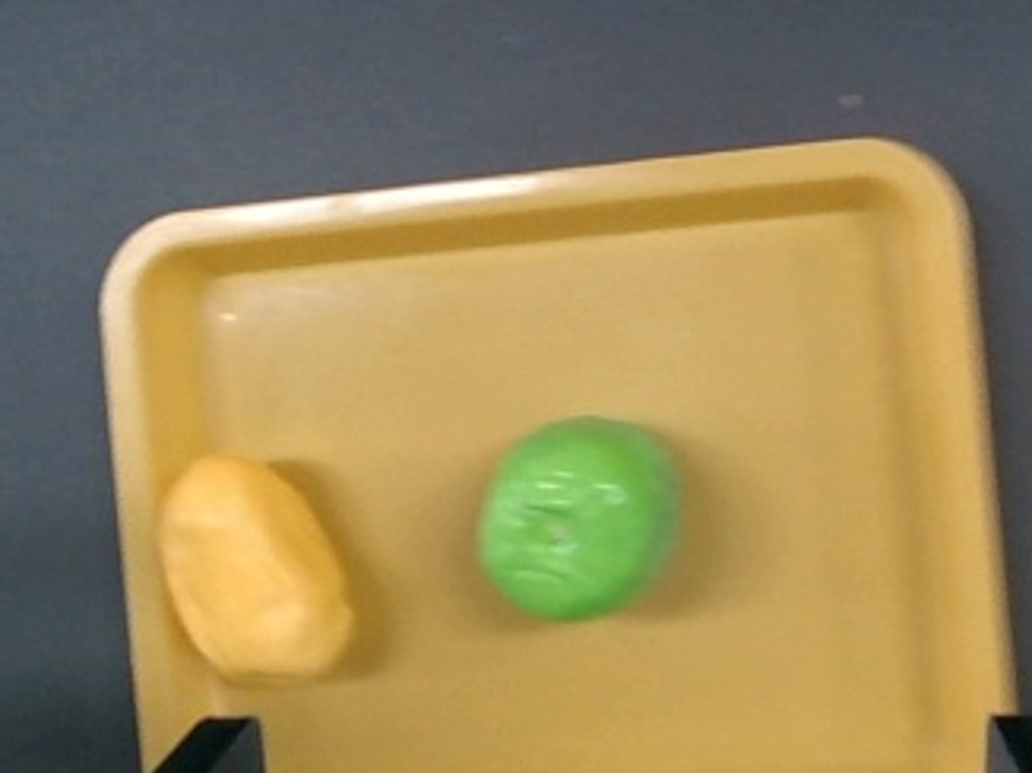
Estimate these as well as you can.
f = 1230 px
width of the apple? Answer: 71 mm.
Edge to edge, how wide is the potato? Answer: 65 mm.
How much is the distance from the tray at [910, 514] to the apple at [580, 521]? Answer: 133 mm.
